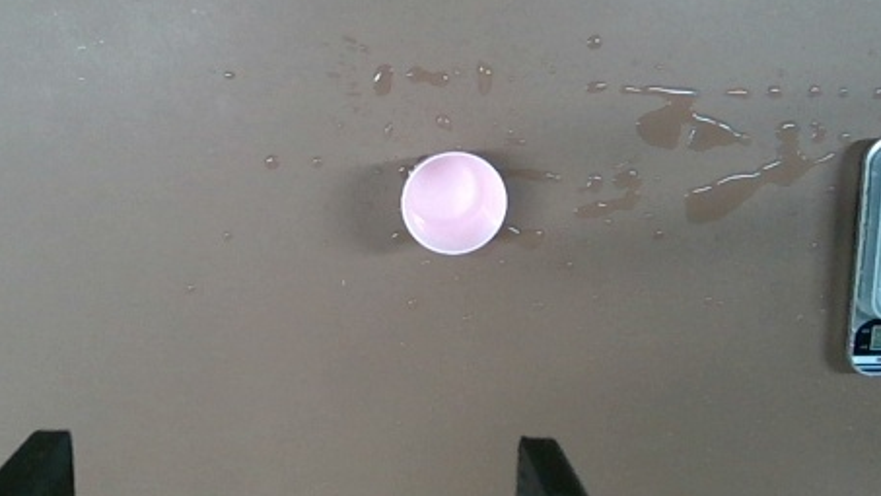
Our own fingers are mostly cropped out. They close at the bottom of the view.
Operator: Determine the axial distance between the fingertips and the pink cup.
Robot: 431 millimeters forward.
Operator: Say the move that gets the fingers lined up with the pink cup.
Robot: About 97 millimeters to the right and 18 millimeters up.
